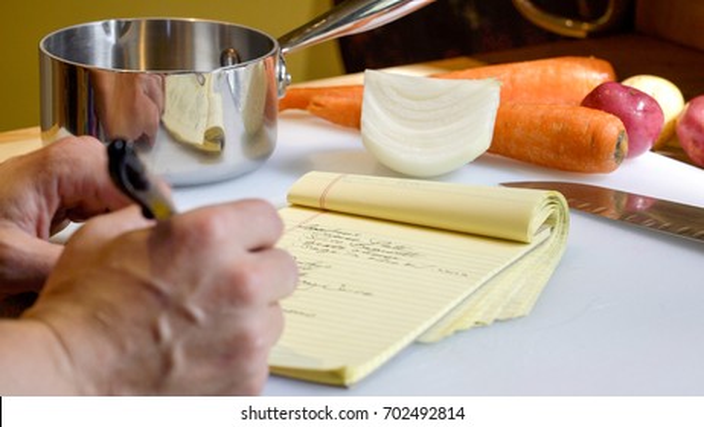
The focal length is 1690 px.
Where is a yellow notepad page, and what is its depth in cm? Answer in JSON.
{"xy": [392, 264], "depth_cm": 81.5}
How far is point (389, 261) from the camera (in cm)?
81.9
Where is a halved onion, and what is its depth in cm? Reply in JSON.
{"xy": [427, 121], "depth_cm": 97.7}
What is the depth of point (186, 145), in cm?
92.2
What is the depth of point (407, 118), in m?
0.982
